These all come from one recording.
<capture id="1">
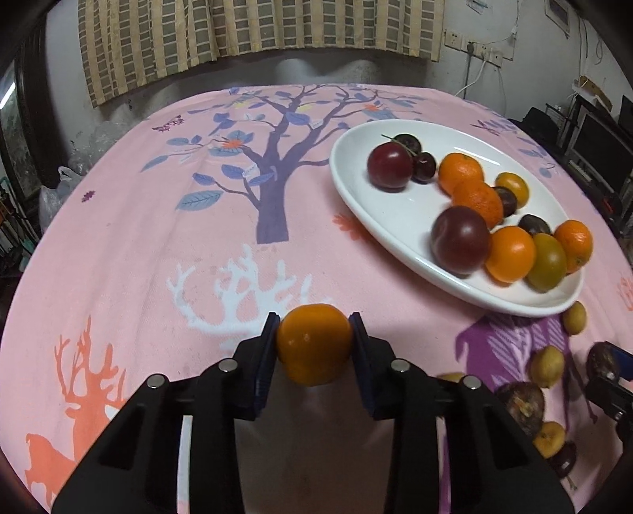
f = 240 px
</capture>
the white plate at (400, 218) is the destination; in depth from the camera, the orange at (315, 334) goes farther
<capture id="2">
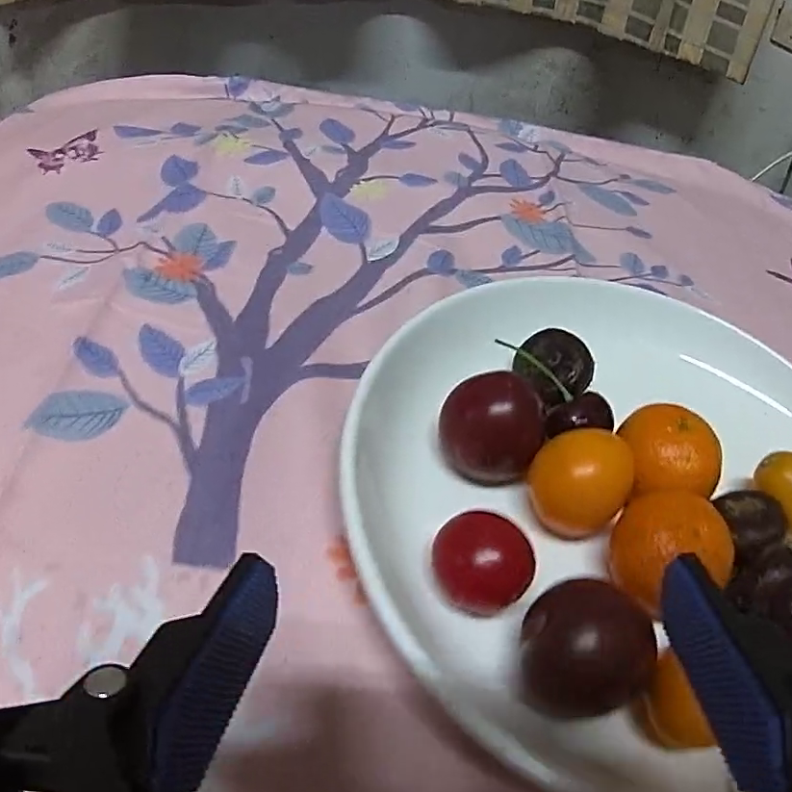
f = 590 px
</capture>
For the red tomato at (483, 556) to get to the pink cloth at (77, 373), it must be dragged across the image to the left.
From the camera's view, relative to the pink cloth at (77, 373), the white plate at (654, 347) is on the right.
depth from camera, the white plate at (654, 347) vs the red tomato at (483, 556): farther
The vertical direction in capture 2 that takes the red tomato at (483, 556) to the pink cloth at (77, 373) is up.
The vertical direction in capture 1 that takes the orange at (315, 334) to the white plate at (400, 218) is up.
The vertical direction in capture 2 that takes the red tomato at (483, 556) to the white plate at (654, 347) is up.
